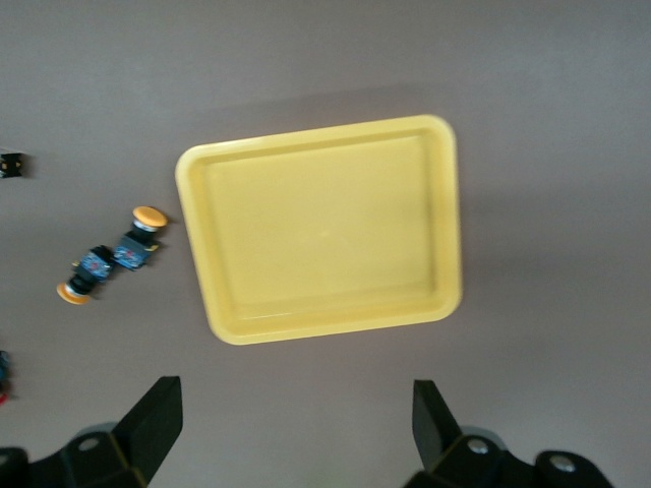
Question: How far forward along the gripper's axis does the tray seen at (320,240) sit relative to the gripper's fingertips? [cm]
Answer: Approximately 36.2 cm

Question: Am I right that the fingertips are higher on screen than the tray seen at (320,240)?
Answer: No

